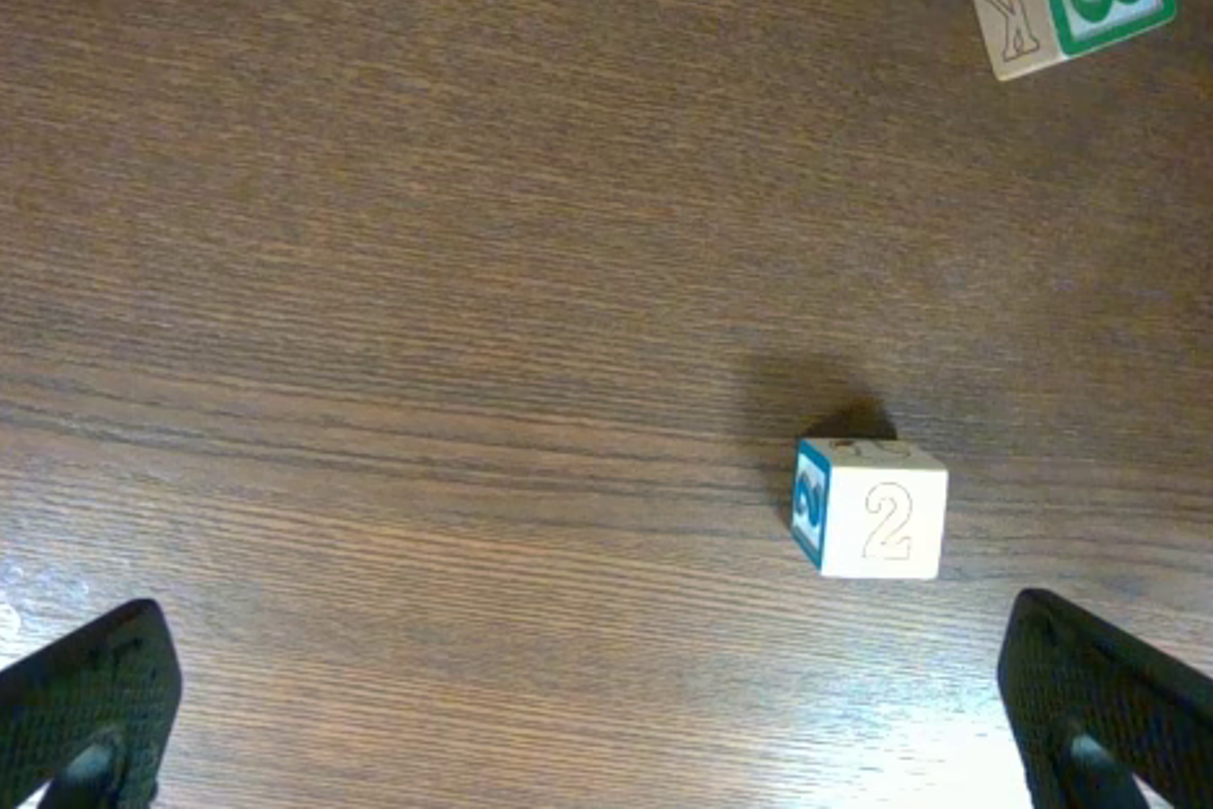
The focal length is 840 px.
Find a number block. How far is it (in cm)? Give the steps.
Location: (866, 506)
Edge pixels: (795, 505), (945, 513)
Size in the image = √((945 - 795)² + (513 - 505)²) = 150 px
True size ≈ 3.8 cm
Distance from the camera = focal length × true size / size in the image = 840 × 3.8 / 150 = 21.3 cm
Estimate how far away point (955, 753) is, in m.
0.25
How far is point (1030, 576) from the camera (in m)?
0.25
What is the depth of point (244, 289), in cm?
22.7
